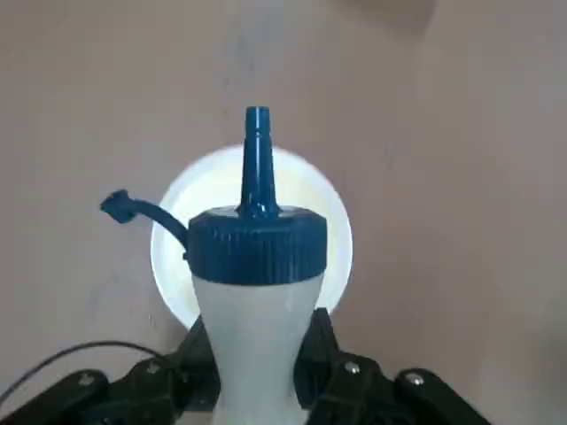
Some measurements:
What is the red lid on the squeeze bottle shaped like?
The lid is blue, not red, and it has a tall, narrow nozzle.
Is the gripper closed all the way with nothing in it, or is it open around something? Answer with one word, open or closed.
Open
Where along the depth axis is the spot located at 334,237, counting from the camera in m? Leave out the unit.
0.332
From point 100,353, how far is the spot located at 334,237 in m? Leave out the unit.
0.230
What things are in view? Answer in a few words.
Squeeze bottle, round white dish, black gripper, cable, tabletop
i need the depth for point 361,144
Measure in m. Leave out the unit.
0.370
